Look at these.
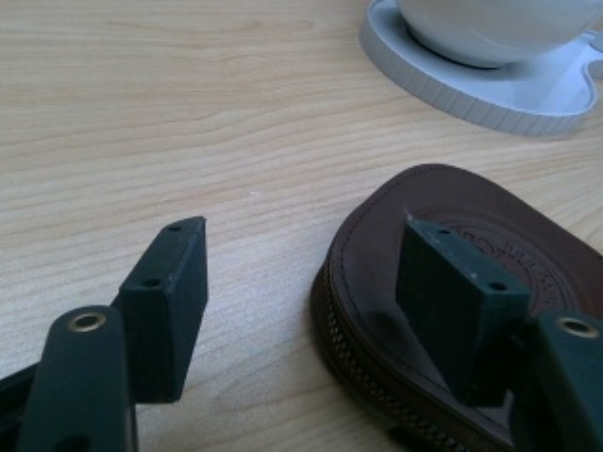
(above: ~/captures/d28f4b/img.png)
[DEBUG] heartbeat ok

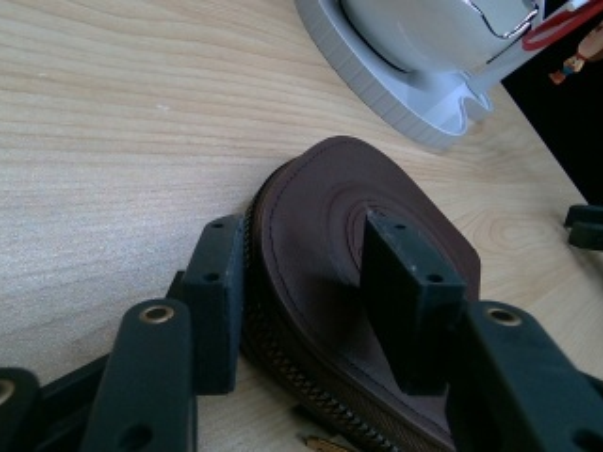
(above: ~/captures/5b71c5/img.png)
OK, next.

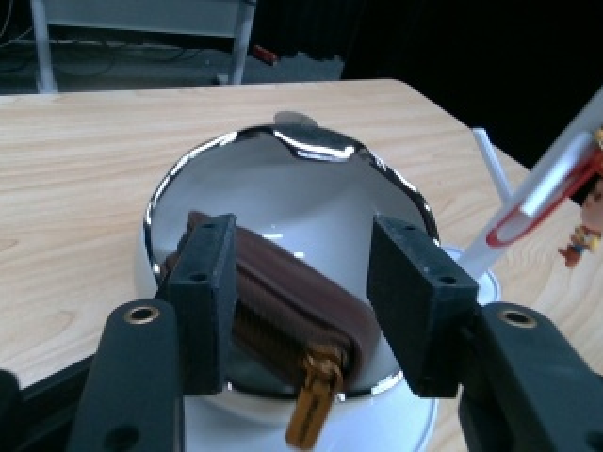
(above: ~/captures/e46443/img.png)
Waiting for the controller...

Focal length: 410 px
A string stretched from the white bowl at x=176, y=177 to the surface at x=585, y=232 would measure 0.23 metres.
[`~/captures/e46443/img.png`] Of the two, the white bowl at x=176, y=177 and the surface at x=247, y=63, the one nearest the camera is the white bowl at x=176, y=177.
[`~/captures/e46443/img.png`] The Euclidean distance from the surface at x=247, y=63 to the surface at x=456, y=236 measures 1.92 metres.
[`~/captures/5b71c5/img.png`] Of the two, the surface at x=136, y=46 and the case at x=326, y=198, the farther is the surface at x=136, y=46.
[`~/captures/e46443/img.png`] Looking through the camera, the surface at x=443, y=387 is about 0.08 metres away.
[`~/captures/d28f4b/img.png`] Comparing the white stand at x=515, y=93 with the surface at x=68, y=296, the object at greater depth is the white stand at x=515, y=93.
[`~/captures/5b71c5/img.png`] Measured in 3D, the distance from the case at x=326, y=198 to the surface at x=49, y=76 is 0.09 metres.
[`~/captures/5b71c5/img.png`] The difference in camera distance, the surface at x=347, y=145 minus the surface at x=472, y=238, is -0.10 metres.
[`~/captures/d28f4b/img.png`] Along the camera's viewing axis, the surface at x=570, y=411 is 0.05 metres out.
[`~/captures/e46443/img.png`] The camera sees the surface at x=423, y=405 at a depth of 0.22 metres.
